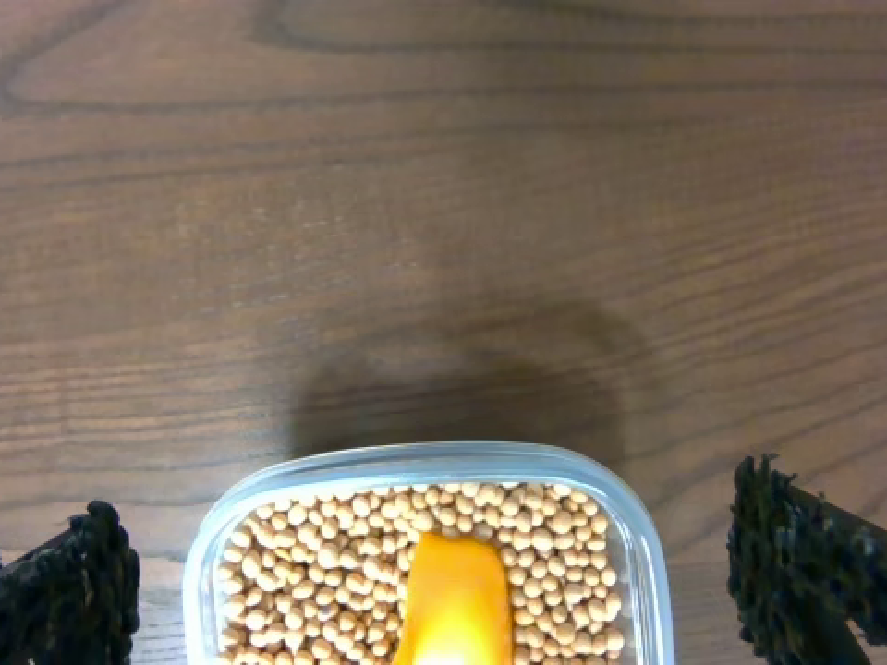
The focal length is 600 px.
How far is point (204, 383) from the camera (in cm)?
27.3
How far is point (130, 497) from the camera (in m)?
0.277
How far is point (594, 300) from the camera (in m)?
0.262
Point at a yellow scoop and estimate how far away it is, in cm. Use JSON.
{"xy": [459, 608], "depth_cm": 19.0}
